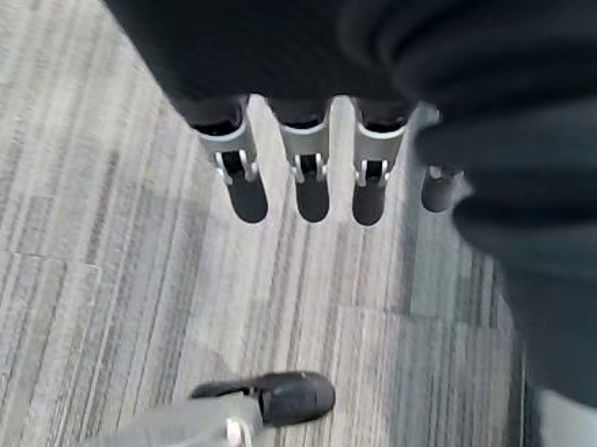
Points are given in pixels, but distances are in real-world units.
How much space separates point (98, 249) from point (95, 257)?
0.010m

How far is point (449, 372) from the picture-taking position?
564 mm

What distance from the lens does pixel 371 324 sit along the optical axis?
1.845 ft

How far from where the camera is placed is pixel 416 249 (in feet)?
1.963

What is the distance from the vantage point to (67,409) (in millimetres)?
481

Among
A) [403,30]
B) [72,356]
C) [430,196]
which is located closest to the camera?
[403,30]

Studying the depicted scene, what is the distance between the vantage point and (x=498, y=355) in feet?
1.907

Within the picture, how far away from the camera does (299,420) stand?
501 millimetres

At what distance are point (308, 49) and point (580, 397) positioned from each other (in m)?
0.075

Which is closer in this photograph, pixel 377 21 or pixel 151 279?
pixel 377 21

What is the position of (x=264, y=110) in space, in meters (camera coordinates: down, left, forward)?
(-0.161, 0.047, 0.612)

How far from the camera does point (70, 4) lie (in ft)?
1.997

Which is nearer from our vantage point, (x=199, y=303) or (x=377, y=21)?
(x=377, y=21)

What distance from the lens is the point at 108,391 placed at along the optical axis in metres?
0.492

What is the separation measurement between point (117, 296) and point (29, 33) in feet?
1.215

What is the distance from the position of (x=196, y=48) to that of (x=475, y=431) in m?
0.632

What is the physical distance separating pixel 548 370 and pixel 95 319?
0.534 m

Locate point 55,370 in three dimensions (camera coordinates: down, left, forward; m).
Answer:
(0.171, 0.280, 0.489)

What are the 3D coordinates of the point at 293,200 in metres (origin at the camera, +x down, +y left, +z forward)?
(-0.031, 0.007, 0.582)

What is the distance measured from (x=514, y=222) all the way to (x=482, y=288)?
604 millimetres

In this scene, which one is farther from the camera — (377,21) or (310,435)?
(310,435)

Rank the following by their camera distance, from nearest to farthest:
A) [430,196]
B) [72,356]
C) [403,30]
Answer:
[403,30] → [430,196] → [72,356]

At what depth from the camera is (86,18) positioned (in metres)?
0.606
